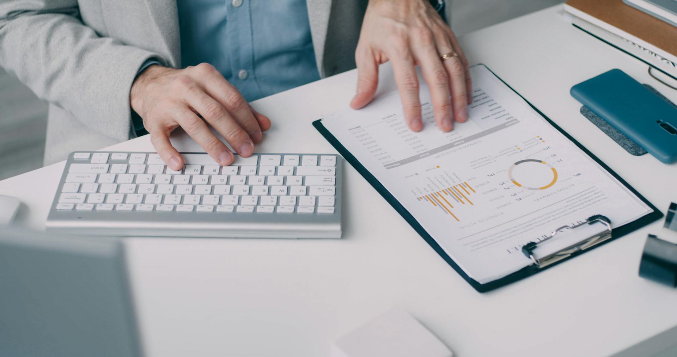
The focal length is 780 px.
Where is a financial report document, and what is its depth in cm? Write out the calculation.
Pixel: (482, 176)
Endpoints: (325, 127), (650, 211)
Size in the image = √((650 - 325)² + (211 - 127)²) = 336 px
True size ≈ 34.6 cm
Distance from the camera = focal length · true size / size in the image = 780 · 34.6 / 336 = 80.3 cm
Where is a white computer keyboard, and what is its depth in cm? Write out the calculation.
Pixel: (200, 196)
Endpoints: (55, 196), (340, 196)
Size in the image = 340 - 55 = 285 px
True size ≈ 28.1 cm
Distance from the camera = focal length · true size / size in the image = 780 · 28.1 / 285 = 76.9 cm
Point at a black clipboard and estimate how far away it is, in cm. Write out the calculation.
Pixel: (443, 253)
Endpoints: (313, 125), (659, 217)
Size in the image = √((659 - 313)² + (217 - 125)²) = 358 px
True size ≈ 35.0 cm
Distance from the camera = focal length · true size / size in the image = 780 · 35.0 / 358 = 76.3 cm
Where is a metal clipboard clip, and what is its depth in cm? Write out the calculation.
Pixel: (569, 246)
Endpoints: (526, 257), (610, 224)
Size in the image = √((610 - 526)² + (257 - 224)²) = 90 px
True size ≈ 8.5 cm
Distance from the camera = focal length · true size / size in the image = 780 · 8.5 / 90 = 73.7 cm
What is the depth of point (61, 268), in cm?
56.5
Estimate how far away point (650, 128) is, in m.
0.838
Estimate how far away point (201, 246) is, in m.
0.746
